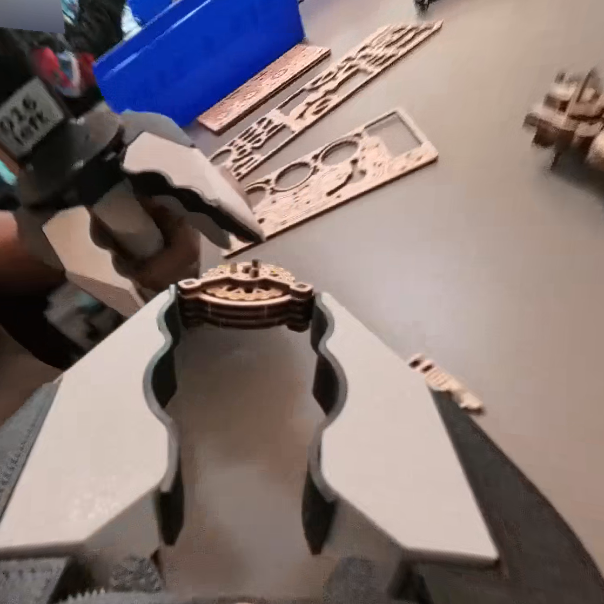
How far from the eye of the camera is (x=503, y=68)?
360 millimetres

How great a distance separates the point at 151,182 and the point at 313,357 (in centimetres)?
12.3

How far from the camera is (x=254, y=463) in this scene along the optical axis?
20.4 centimetres

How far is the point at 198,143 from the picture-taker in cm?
54.5

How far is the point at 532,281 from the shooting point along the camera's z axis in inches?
8.56

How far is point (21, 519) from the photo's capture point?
0.191 feet

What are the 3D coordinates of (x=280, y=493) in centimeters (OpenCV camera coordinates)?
(-1.1, 8.6, 18.9)

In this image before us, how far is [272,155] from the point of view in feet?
1.40

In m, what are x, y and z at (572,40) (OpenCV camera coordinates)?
(0.183, -0.180, 0.347)

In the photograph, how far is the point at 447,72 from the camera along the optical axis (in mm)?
393

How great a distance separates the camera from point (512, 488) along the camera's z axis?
0.243 feet

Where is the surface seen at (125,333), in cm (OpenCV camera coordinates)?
(-4.5, 0.8, 10.3)

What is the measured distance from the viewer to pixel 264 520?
18.3 cm
